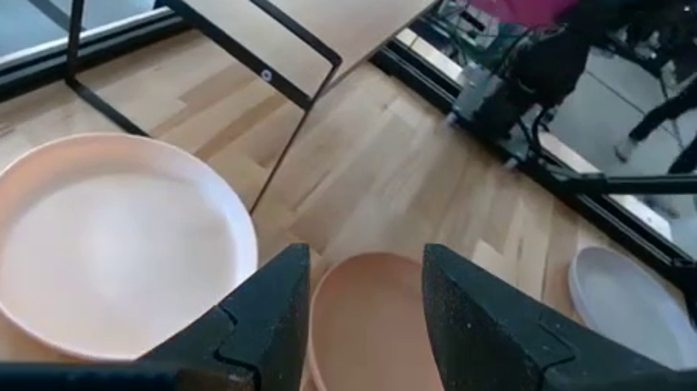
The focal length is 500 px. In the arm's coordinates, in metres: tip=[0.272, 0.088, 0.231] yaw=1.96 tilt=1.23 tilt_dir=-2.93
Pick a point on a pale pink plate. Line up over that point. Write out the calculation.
Pale pink plate: pixel (114, 235)
Where the gripper would land: below the picture
Error right in the picture: about -0.070 m
Error up in the picture: about 0.175 m
Picture right, in the arm's axes = (cos(yaw), sin(yaw)) = (cos(1.96), sin(1.96)) = (-0.379, 0.925)
Picture up, in the arm's axes = (-sin(yaw), cos(yaw)) = (-0.925, -0.379)
Move = error right * picture right + error up * picture up = -0.070 * (-0.379, 0.925) + 0.175 * (-0.925, -0.379) = (-0.135, -0.131) m
Target = tip + move = (0.272, 0.088) + (-0.135, -0.131) = (0.137, -0.043) m
Distance to move = sqrt((-0.135)^2 + (-0.131)^2) = 0.188 m
Lined up before moving (within 0.02 m)? 0.188 >= 0.02, so no
